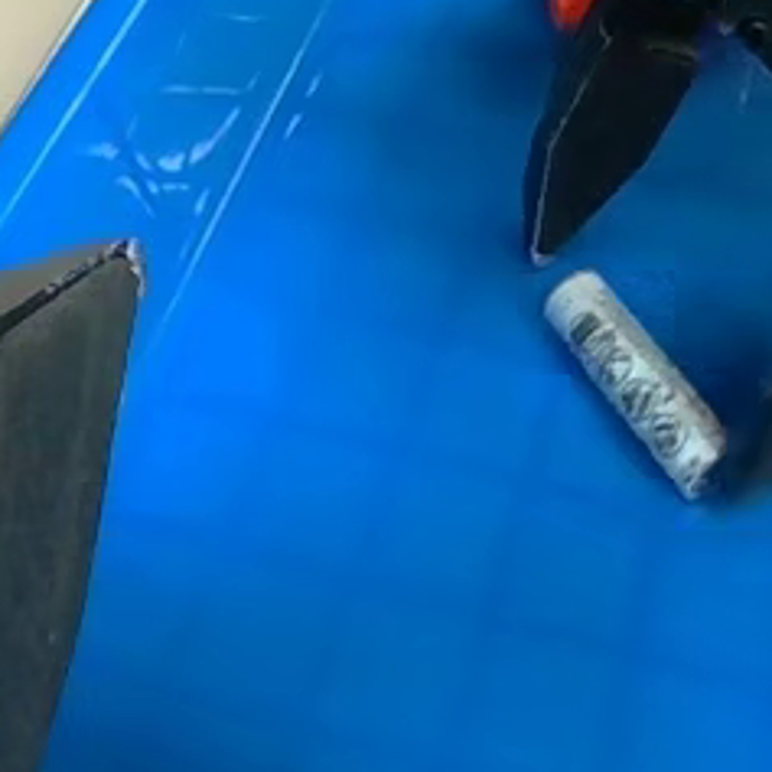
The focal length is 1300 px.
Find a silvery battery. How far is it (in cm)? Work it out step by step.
Pixel: (636, 389)
Edge pixels: (561, 285), (711, 470)
Span in pixels = sqrt((711 - 561)^2 + (470 - 285)^2) = 238 px
Real span ≈ 4.3 cm
Distance from the camera = focal length * real span / span in pixels = 1300 * 4.3 / 238 = 23.5 cm
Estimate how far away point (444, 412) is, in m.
0.24
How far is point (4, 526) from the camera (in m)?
0.07
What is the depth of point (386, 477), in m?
0.23
